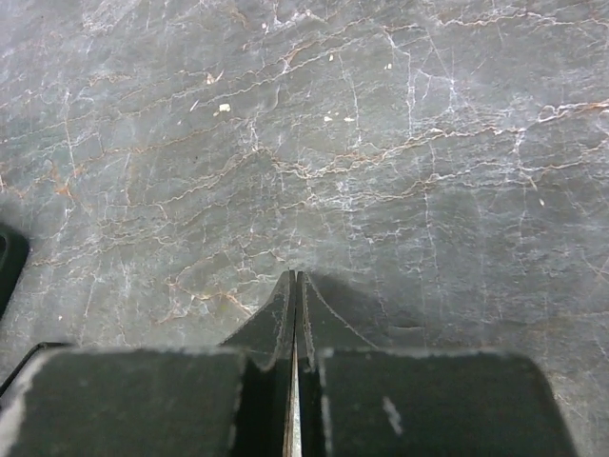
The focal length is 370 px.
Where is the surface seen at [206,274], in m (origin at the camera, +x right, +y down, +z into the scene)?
(-0.046, 0.022, 0.177)

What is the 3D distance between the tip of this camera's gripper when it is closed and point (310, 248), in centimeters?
1.6

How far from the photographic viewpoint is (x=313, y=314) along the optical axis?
9.7cm

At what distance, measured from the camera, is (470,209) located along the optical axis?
0.133 meters

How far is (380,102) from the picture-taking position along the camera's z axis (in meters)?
0.160

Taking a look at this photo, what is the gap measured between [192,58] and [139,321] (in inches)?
6.12

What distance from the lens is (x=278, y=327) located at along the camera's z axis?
0.090 metres

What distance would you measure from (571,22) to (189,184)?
0.583 ft

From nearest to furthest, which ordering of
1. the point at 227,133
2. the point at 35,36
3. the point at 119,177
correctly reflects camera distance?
the point at 227,133 < the point at 119,177 < the point at 35,36

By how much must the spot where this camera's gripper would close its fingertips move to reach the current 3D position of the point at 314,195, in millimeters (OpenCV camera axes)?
(7, -35, 14)

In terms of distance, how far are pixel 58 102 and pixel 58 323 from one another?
0.564 feet

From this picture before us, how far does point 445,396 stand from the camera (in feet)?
0.103

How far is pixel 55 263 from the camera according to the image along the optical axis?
0.760ft

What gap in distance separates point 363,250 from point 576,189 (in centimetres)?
7.3

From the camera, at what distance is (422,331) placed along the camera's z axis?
13.0 centimetres

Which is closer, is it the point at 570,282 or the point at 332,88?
the point at 570,282

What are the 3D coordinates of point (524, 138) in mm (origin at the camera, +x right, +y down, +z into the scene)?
(79, -32, 131)

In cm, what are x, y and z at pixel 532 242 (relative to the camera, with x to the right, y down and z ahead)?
(7.6, 0.4, 12.2)

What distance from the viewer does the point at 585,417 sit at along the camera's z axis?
0.105m

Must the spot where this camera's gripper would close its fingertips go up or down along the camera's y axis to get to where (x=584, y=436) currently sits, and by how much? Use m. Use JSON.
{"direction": "down", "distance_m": 0.038}

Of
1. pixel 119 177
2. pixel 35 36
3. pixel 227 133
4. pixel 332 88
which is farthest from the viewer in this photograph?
pixel 35 36

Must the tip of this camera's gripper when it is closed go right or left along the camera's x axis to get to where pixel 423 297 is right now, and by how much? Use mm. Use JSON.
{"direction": "right", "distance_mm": 45}

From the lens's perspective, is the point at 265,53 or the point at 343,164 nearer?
the point at 343,164

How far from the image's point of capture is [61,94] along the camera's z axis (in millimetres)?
283

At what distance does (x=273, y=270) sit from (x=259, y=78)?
10.3 centimetres

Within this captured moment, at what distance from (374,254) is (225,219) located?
0.076 m

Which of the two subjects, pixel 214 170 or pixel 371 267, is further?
pixel 214 170
